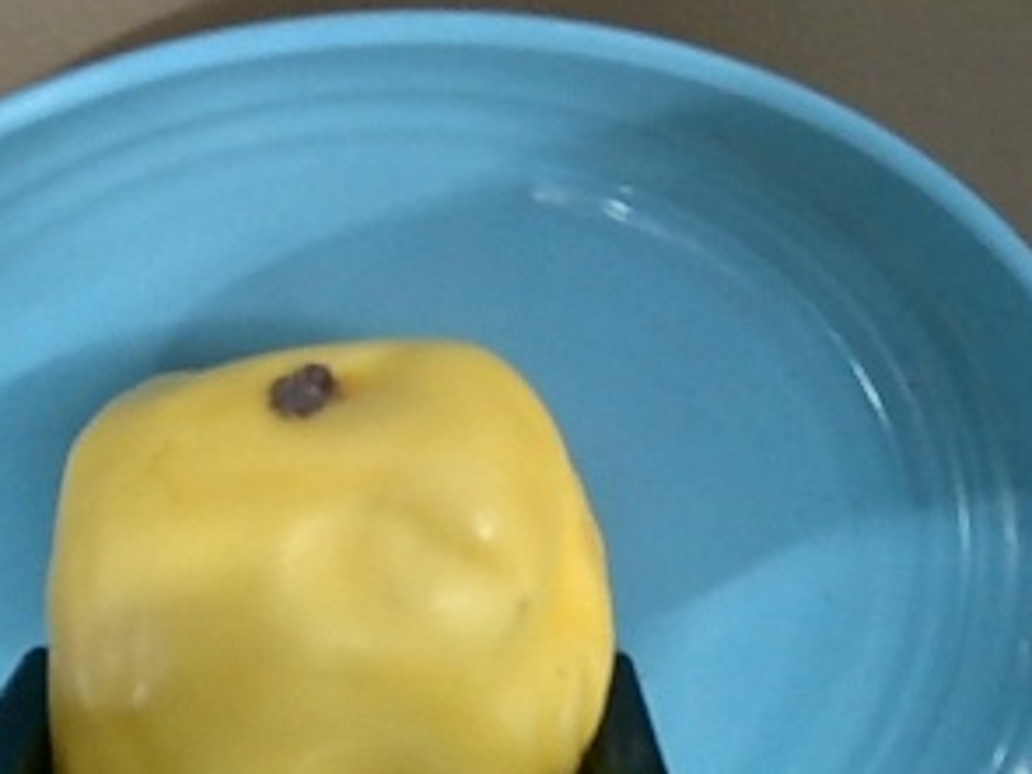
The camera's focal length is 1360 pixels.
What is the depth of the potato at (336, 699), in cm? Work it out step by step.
Real span ≈ 5.5 cm
Edge pixels: (55, 725), (609, 675)
Span in the image = √((609 − 55)² + (725 − 675)²) = 556 px
Distance = focal length × real span ÷ span in the image = 1360 × 5.5 ÷ 556 = 13.5 cm
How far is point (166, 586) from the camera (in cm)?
12.7
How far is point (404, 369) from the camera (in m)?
0.14
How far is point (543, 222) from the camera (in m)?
0.17
